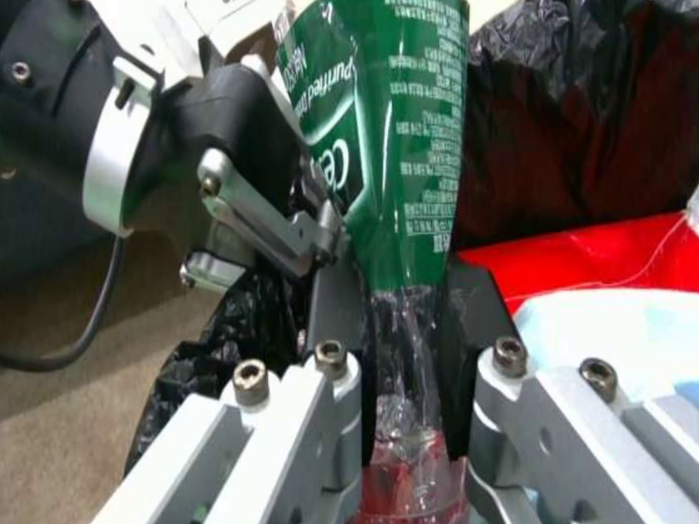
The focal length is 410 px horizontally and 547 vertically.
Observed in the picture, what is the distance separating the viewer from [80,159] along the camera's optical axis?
130mm

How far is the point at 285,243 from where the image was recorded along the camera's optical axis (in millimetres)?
143

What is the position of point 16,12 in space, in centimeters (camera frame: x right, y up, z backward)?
(-9.8, 5.5, -12.2)

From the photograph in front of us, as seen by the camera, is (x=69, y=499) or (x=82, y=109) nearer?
(x=82, y=109)

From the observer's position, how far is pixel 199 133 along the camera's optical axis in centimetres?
12.9

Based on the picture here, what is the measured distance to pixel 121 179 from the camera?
0.434 feet

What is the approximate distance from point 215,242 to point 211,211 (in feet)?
0.083

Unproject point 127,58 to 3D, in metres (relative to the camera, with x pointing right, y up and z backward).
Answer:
(-0.071, 0.049, -0.131)

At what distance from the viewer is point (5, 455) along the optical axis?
67.8 cm

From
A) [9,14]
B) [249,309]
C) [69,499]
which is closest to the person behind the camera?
[9,14]

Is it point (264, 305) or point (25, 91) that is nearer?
point (25, 91)

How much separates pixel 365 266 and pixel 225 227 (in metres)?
0.071

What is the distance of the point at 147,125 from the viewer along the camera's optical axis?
0.133 meters

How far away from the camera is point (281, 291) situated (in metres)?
0.169

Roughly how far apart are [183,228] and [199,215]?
11 millimetres

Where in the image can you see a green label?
(391,133)

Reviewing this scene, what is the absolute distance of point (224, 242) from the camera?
157 mm

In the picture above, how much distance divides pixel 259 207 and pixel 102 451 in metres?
0.646
